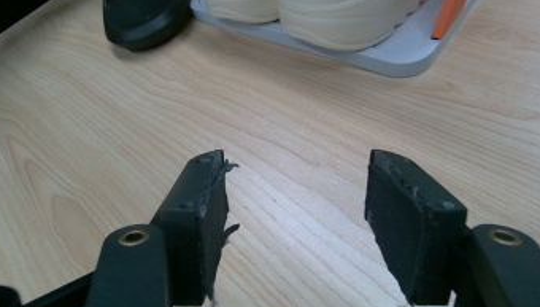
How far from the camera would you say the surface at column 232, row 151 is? 23.5 cm.
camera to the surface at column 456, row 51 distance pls 23.8 cm.
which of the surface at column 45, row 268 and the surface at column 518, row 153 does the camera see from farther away The surface at column 45, row 268.
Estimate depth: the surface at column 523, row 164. 18.2 cm.
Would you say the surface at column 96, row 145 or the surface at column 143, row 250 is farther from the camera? The surface at column 96, row 145.
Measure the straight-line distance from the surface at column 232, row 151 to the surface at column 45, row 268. 14.1 cm.
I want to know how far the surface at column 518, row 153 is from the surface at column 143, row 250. 20.1 cm.
